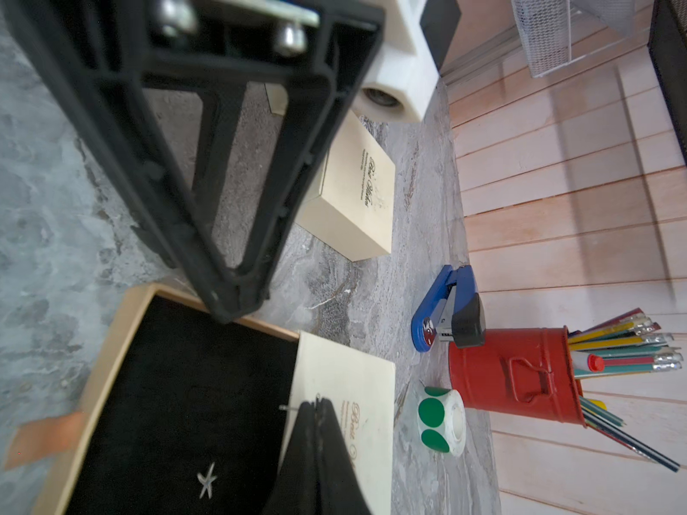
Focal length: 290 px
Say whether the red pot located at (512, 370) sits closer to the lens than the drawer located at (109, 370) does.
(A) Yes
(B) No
B
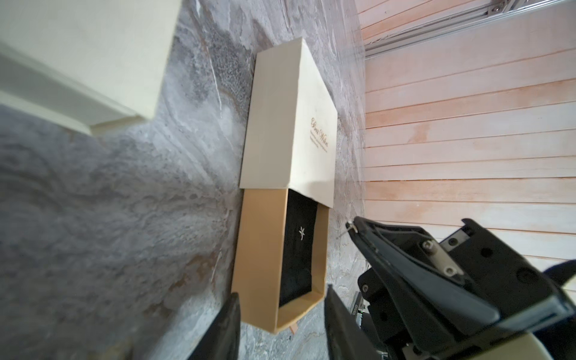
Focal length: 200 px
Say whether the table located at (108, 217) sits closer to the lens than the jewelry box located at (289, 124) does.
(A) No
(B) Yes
B
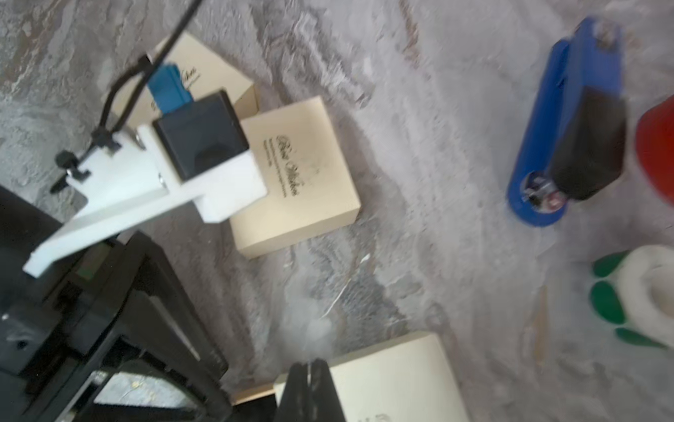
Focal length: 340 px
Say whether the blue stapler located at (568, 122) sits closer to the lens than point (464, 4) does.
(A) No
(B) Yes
B
